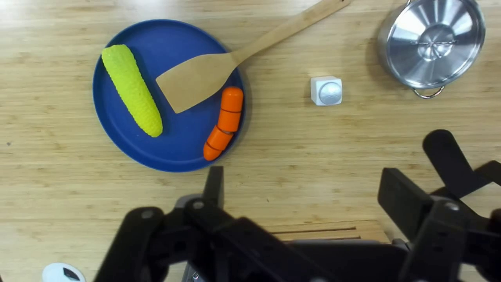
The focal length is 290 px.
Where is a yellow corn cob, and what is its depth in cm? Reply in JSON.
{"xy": [119, 60], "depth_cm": 41.6}
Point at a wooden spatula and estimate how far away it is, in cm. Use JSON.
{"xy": [190, 82], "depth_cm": 42.5}
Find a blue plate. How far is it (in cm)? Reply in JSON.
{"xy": [164, 41], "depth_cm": 43.6}
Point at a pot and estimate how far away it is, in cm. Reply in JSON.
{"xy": [432, 32], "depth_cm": 36.8}
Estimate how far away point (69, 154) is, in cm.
52.0
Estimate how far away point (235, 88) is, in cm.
43.9
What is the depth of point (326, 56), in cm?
44.1
